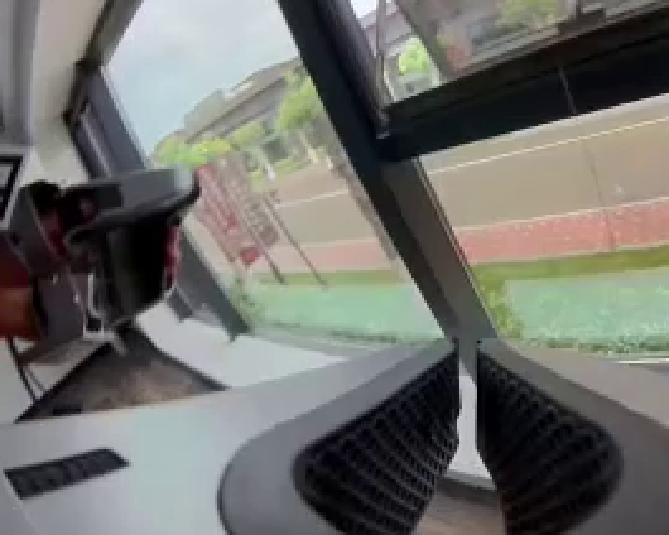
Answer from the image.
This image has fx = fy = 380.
The surface at [251, 334] sits 7.9 ft from the camera.
The depth of the surface at [460, 99] is 2.0 ft.
Ranking the surface at [513, 263] and the surface at [162, 316] by depth, the farther comes out as the surface at [162, 316].
The camera sees the surface at [177, 64] at a depth of 4.2 ft.
